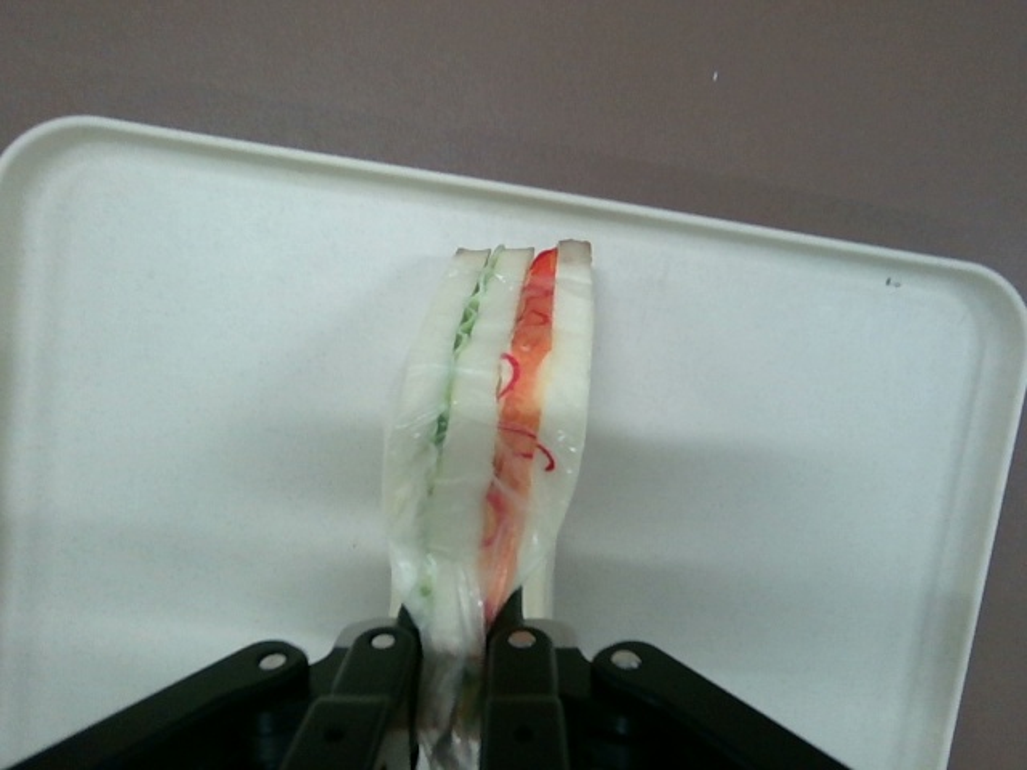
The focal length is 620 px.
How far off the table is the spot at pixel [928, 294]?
Measured up from the table, the spot at pixel [928, 294] is at 0.0 cm.
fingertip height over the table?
The fingertips are 7.4 cm off the table.
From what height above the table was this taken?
The camera is 23.3 cm above the table.
